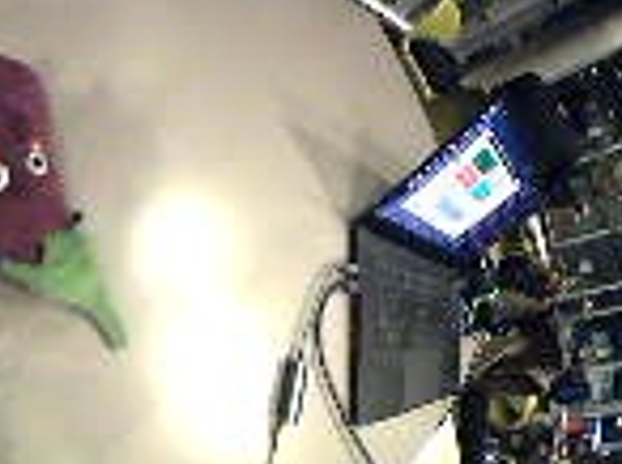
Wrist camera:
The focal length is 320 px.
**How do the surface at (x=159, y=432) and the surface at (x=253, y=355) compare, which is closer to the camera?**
the surface at (x=159, y=432)

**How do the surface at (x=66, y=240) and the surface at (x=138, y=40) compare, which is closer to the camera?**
the surface at (x=66, y=240)

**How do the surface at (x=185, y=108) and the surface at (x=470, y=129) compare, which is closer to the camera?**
the surface at (x=185, y=108)

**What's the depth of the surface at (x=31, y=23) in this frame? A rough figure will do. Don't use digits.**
one hundred eighty-four millimetres

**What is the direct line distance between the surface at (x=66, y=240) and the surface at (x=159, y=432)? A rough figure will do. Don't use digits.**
one hundred sixty millimetres

